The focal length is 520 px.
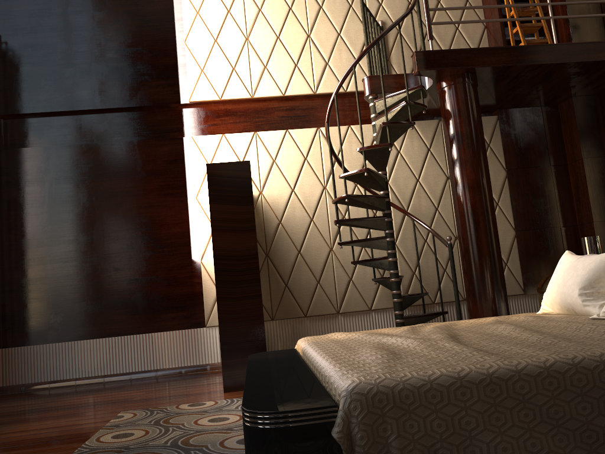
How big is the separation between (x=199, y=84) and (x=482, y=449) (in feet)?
14.4

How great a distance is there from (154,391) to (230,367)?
0.71 m

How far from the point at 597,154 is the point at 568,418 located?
4419mm

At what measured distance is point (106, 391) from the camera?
401 centimetres

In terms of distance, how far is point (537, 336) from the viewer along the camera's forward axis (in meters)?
1.66

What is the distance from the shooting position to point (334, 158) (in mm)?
4681

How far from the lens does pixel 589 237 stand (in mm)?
3025

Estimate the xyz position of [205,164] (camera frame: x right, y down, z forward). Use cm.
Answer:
(-90, -58, 487)

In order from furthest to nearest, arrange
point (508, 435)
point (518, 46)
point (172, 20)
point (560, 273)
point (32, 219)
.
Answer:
point (172, 20) → point (32, 219) → point (518, 46) → point (560, 273) → point (508, 435)

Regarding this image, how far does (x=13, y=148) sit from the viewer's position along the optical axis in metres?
4.83

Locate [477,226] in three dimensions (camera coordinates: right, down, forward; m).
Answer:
(1.35, -0.01, 4.04)

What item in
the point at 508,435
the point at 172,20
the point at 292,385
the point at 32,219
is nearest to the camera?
the point at 508,435

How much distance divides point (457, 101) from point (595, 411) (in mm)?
3274

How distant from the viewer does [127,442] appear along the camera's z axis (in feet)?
7.83

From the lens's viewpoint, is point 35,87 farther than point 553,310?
Yes

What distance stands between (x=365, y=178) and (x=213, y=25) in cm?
224

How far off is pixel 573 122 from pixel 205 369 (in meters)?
4.14

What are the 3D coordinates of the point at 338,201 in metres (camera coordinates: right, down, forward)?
(0.29, -0.21, 4.29)

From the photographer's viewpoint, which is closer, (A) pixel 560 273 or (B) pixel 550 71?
(A) pixel 560 273

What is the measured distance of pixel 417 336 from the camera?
207cm

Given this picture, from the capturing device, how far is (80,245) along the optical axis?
470cm

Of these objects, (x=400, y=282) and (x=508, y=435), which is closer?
(x=508, y=435)

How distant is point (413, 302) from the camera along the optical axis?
14.5 feet
